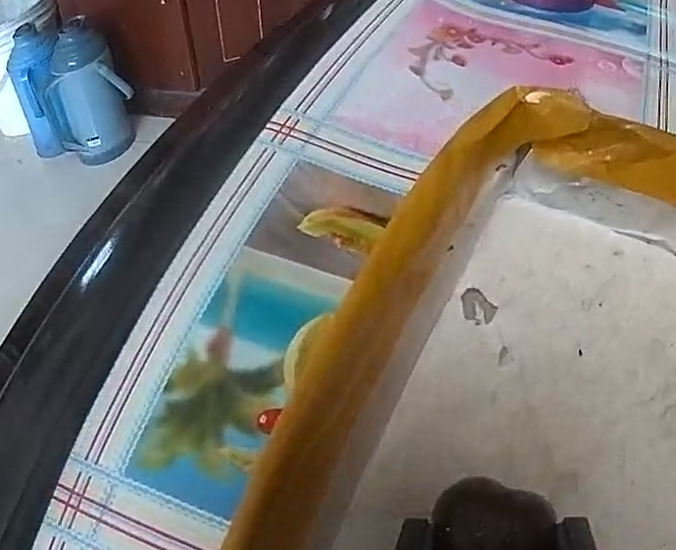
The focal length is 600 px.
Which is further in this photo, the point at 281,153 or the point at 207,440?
the point at 281,153

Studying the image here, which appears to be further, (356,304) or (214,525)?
(214,525)

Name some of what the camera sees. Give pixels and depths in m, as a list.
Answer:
- tray [404, 217]: 0.134 m
- dark brown fruit [492, 540]: 0.101 m

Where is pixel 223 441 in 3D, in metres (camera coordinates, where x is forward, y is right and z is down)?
(0.156, -0.032, 0.043)

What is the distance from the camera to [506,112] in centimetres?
16.2

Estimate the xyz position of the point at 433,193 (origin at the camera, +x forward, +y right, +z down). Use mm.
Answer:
(140, 22, -19)

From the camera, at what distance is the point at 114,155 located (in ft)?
4.70

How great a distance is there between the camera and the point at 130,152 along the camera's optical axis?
1.46 meters

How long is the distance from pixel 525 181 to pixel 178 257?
0.12m

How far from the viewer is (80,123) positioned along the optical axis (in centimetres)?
134.4

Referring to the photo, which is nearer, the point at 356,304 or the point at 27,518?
the point at 356,304

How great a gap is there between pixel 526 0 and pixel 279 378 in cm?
26.8

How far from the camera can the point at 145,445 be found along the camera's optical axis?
15.6 cm

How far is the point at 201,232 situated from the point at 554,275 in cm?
11.6

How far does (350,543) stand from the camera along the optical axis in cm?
13.4

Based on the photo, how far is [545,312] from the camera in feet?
0.56

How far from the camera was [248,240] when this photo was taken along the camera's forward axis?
197 mm

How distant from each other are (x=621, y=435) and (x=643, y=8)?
0.31 metres
